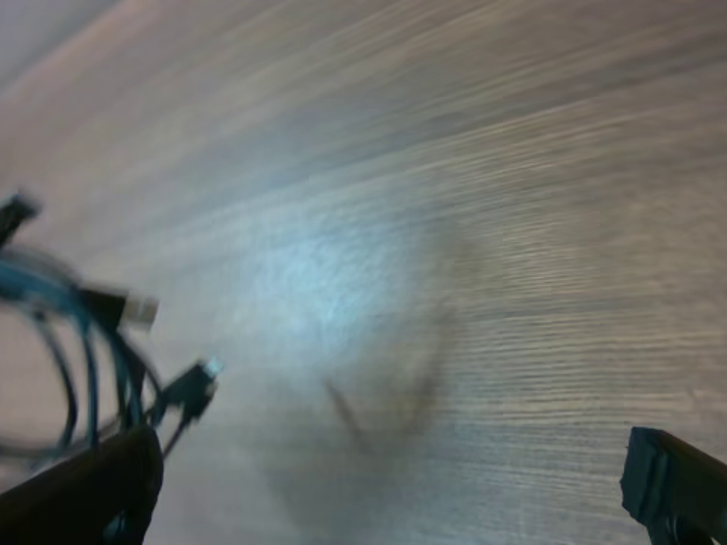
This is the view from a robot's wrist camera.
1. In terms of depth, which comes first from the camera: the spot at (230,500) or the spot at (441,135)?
The spot at (441,135)
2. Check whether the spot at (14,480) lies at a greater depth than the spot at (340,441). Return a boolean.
True
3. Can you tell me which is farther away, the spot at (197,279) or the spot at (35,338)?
The spot at (35,338)
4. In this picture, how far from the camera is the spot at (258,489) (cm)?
31.9 centimetres
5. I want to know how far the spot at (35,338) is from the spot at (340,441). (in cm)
37.4 centimetres
